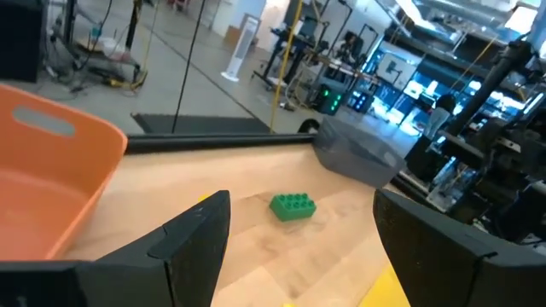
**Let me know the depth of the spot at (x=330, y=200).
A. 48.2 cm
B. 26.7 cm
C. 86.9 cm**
A

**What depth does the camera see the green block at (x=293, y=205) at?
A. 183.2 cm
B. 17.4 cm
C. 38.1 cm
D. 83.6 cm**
C

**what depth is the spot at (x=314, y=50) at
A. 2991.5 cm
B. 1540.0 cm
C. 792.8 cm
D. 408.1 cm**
D

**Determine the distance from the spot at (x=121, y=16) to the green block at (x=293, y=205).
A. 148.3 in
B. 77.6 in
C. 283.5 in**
A

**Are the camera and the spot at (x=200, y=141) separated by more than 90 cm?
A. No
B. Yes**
A

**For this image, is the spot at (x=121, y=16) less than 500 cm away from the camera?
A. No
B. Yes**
B

